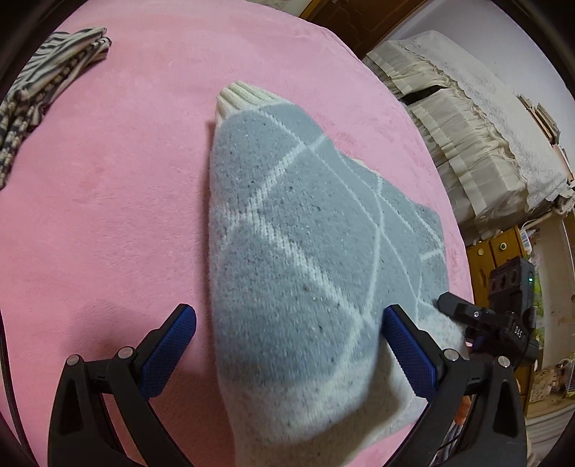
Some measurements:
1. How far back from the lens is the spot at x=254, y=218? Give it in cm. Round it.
10 centimetres
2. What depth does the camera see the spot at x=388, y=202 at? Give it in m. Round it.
0.18 metres
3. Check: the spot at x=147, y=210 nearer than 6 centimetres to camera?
No
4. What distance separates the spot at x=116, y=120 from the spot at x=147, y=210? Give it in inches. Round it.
4 inches
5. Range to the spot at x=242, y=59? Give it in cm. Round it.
25 centimetres
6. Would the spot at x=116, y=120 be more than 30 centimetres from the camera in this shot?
No
